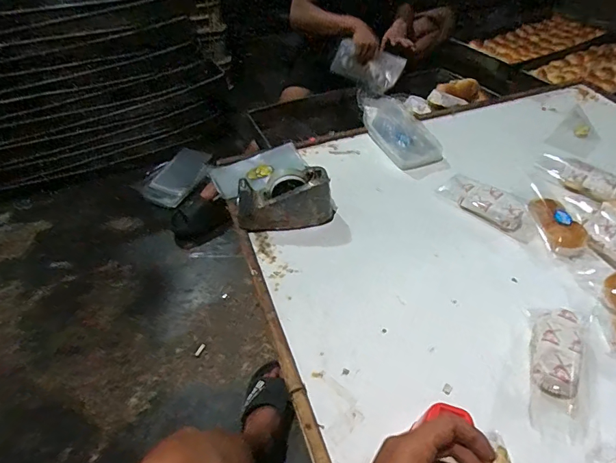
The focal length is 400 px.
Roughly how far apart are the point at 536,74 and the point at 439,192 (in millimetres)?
1128

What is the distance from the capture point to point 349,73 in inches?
54.93

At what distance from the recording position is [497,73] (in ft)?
5.386

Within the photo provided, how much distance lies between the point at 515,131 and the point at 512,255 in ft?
1.699

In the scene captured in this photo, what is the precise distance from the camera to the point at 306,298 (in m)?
0.758

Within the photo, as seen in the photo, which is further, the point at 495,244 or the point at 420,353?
the point at 495,244

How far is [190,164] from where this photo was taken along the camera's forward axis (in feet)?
4.911

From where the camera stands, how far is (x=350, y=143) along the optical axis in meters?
1.096

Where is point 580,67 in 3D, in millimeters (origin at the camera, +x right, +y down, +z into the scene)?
(1162, -699, 1697)

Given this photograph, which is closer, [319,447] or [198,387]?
[319,447]

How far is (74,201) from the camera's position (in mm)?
1226

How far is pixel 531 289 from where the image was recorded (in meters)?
0.742

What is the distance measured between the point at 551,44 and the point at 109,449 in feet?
7.573

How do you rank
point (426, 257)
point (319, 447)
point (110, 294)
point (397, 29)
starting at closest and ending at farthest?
point (319, 447) → point (426, 257) → point (110, 294) → point (397, 29)

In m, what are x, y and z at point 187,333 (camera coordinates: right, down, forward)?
(-0.301, 0.255, 0.997)

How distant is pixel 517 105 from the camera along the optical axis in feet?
4.108

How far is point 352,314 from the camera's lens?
0.732 m

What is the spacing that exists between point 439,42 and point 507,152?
2.463 ft

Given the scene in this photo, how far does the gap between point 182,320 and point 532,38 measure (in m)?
2.013

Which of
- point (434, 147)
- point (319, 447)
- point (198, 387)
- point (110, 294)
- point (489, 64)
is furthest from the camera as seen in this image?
point (489, 64)

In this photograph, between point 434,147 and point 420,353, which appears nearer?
point 420,353

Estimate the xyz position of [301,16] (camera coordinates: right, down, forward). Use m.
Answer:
(-0.022, -0.734, 1.363)

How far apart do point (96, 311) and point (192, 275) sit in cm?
29.5
